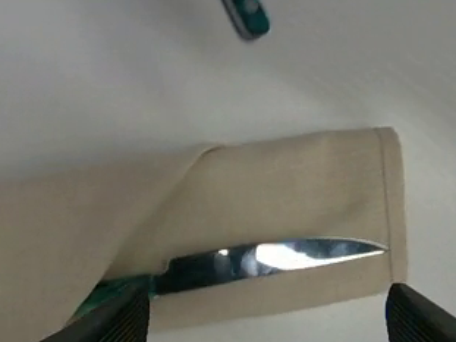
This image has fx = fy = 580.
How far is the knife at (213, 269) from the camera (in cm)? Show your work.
Real span ≈ 13.6 cm
Opposite edges: (90, 295), (360, 239)
Span in the image = √((360 - 90)² + (295 - 239)²) = 276 px
Depth = focal length × real span / span in the image = 580 × 13.6 / 276 = 28.6 cm
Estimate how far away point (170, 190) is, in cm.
27.6
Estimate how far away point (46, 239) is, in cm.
26.4
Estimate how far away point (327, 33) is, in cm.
30.5
